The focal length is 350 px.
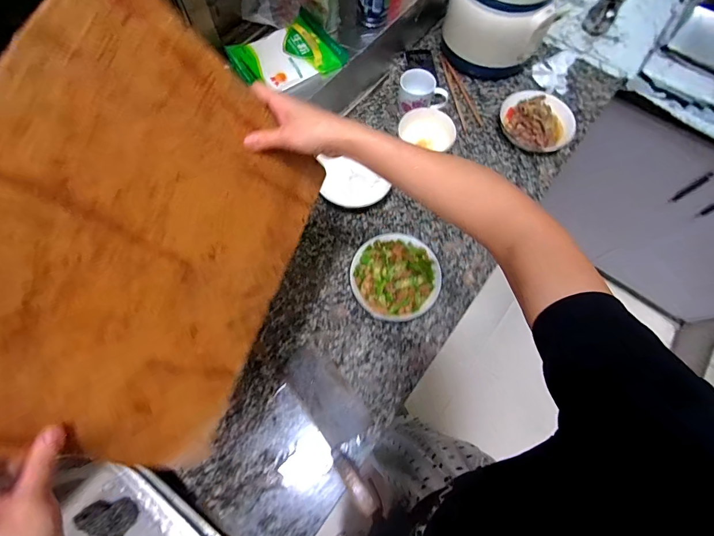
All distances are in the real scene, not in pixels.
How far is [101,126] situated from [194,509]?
0.580 m

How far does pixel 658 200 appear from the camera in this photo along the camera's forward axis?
1.119 metres

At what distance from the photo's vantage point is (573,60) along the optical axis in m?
0.869

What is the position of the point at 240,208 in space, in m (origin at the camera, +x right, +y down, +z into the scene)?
(-0.130, -0.066, 0.389)

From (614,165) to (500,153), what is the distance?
0.623 meters

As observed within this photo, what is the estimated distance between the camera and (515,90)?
87.4cm

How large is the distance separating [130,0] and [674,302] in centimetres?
179.0

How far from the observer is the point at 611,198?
4.095ft

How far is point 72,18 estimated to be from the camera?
26.0 centimetres

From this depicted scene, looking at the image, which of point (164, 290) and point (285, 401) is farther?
point (285, 401)

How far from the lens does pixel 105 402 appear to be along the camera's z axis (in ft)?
1.022

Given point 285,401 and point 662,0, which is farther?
point 662,0

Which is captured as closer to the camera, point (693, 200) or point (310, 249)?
point (310, 249)

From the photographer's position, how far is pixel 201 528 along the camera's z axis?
0.550m

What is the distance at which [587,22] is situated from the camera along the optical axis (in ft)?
3.220

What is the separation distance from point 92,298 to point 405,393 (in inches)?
19.36

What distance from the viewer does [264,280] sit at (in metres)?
0.427

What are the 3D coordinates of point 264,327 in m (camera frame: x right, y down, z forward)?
(-0.174, 0.112, 0.656)

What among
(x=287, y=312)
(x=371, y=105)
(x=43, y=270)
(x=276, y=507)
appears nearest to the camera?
(x=43, y=270)

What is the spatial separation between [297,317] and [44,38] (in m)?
0.502

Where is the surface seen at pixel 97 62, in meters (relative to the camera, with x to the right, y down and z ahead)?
(-0.205, -0.162, 0.275)

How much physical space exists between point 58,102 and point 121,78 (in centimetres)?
5.3

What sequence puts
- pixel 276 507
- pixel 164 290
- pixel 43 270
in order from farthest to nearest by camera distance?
pixel 276 507 → pixel 164 290 → pixel 43 270
